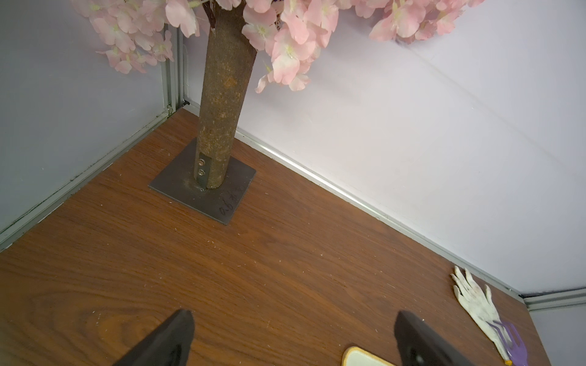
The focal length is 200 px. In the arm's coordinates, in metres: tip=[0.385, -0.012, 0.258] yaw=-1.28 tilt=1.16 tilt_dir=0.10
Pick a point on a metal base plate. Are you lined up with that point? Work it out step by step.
Metal base plate: at (216, 202)
Going straight down, the gripper lands at: (221, 347)
Offset right in the image ≈ -0.051 m
Offset up in the image ≈ 0.204 m
Image right, in the arm's axes = (cos(yaw), sin(yaw)) = (cos(-1.28), sin(-1.28)) = (0.287, -0.958)
Image up, in the arm's axes = (-sin(yaw), cos(yaw)) = (0.958, 0.287)
Move = offset right × image right + offset up × image up = -0.051 × (0.287, -0.958) + 0.204 × (0.958, 0.287) = (0.181, 0.107) m
Goal = tip + move = (0.385, -0.012) + (0.181, 0.107) = (0.566, 0.095) m
Distance to move = √(0.181² + 0.107²) = 0.210 m
Lined up (within 0.02 m)? 0.210 ≥ 0.02, so no
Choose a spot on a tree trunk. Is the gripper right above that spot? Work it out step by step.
Tree trunk: at (230, 56)
Going straight down, the gripper lands at: (221, 347)
Offset right in the image ≈ -0.068 m (measured in the arm's xy plane; from this camera angle, the point appears right of the landing spot)
Offset up in the image ≈ 0.220 m
Image right, in the arm's axes = (cos(yaw), sin(yaw)) = (cos(-1.28), sin(-1.28)) = (0.287, -0.958)
Image up, in the arm's axes = (-sin(yaw), cos(yaw)) = (0.958, 0.287)
Move = offset right × image right + offset up × image up = -0.068 × (0.287, -0.958) + 0.220 × (0.958, 0.287) = (0.191, 0.128) m
Goal = tip + move = (0.385, -0.012) + (0.191, 0.128) = (0.576, 0.116) m
Distance to move = √(0.191² + 0.128²) = 0.230 m
Lined up (within 0.02 m)? 0.230 ≥ 0.02, so no
